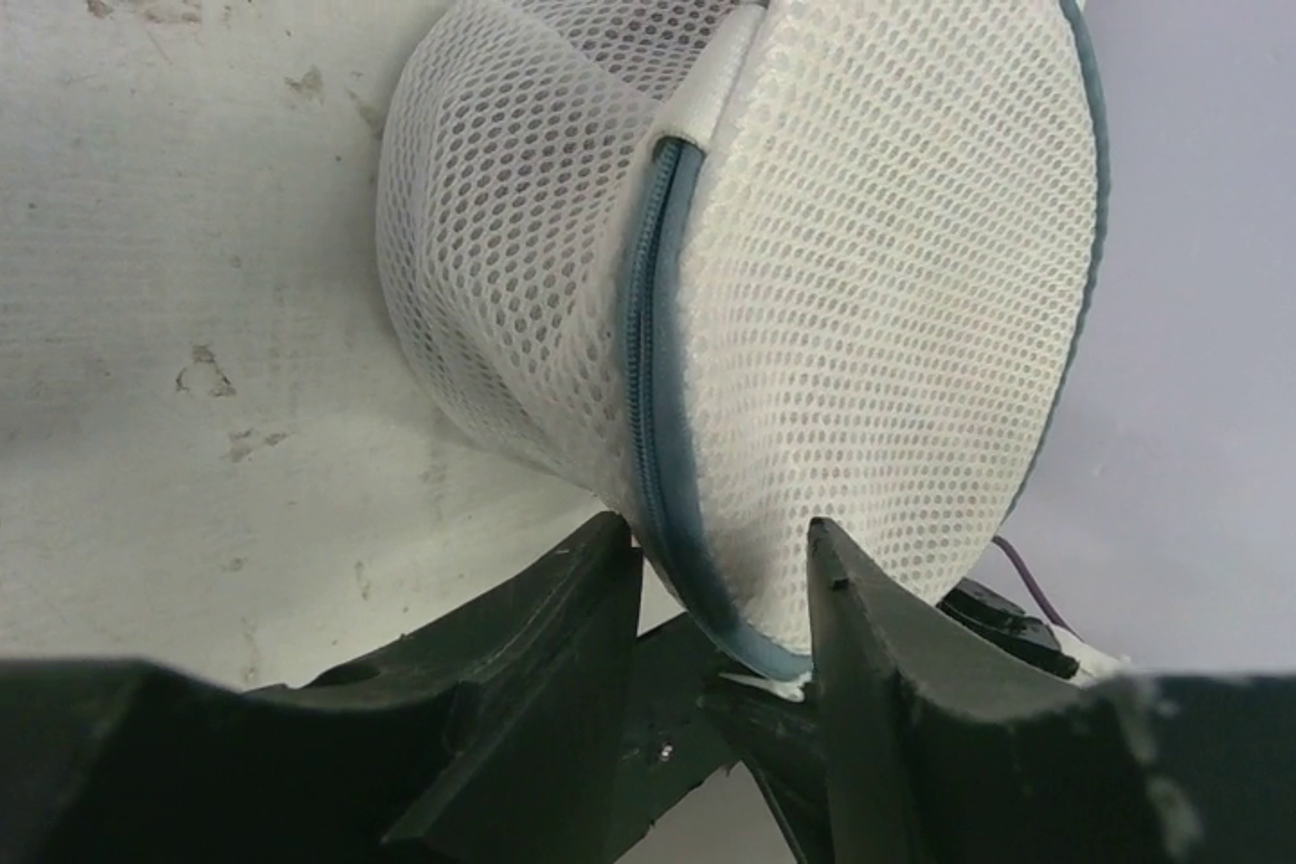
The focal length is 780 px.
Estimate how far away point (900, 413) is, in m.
0.191
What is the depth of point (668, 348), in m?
0.123
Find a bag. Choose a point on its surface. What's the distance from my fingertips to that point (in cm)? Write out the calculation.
Where the fingertips would meet: at (717, 530), depth ≈ 14.9 cm
Bag: at (740, 211), depth ≈ 13.1 cm
Forward = object depth - fingertip depth = 13.1 - 14.9 = -1.8 cm
Right of the fingertips ≈ 0.4 cm
Down from the fingertips ≈ -5.5 cm
Total distance = sqrt(forward^2 + right^2 + down^2) = sqrt((-1.8)^2 + 0.4^2 + (-5.5)^2) = 5.8 cm
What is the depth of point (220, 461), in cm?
19.2
